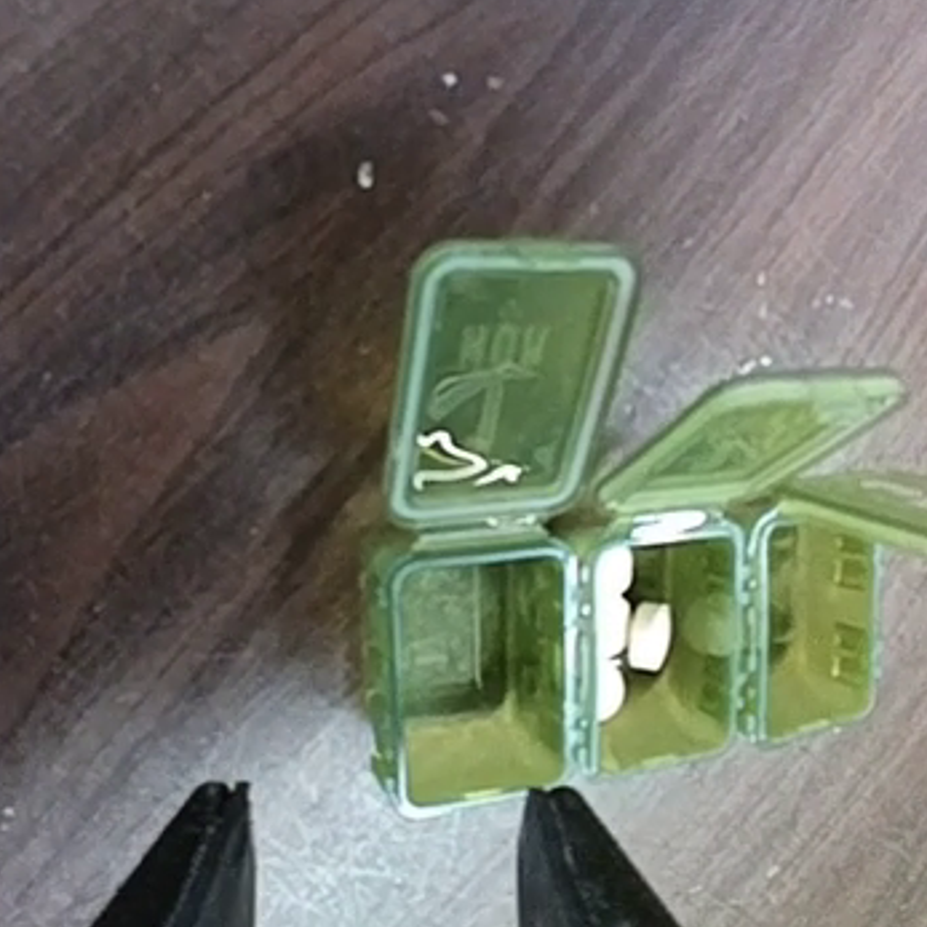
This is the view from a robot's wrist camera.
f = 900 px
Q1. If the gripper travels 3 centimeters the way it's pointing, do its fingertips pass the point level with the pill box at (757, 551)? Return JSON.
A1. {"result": false}

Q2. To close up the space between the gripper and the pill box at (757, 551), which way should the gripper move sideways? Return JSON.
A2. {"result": "right"}

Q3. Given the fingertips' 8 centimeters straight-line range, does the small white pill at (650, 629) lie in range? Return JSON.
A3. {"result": true}

